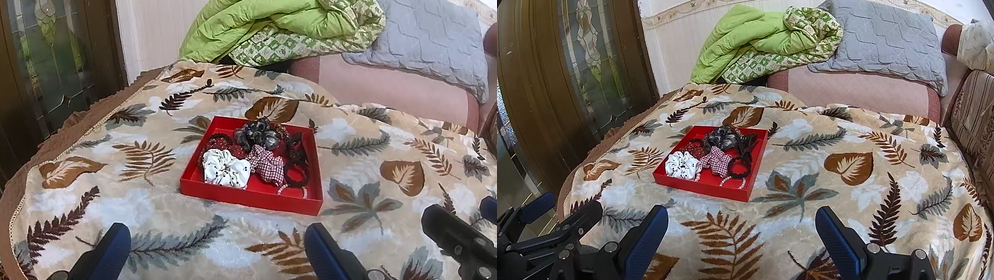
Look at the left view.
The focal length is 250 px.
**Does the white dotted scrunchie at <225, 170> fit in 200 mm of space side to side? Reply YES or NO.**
YES.

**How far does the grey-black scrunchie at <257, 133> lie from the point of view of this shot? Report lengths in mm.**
496 mm, roughly.

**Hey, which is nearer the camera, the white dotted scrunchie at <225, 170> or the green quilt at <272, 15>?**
The white dotted scrunchie is closer.

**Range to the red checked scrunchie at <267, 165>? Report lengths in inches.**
The depth is 17.0 in.

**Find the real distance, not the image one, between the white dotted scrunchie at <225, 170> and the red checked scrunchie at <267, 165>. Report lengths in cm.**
Somewhere around 8.3 cm.

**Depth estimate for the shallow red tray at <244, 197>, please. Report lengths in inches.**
Its depth is about 15.5 in.

